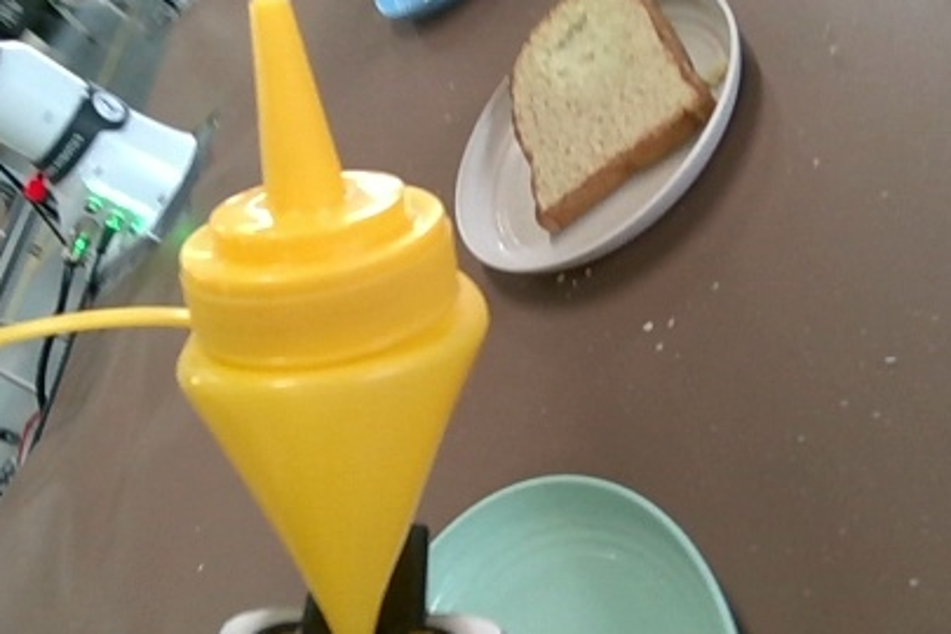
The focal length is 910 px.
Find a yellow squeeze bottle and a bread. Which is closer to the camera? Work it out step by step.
Yellow squeeze bottle: at (339, 325), depth ~ 11.3 cm
Bread: at (606, 90), depth ~ 50.9 cm
Comparison: 11.3 < 50.9
Closer: yellow squeeze bottle
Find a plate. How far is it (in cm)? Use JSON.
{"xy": [501, 233], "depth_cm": 54.4}
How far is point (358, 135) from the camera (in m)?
0.799
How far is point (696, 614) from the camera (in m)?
0.325
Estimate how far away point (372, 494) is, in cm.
12.1
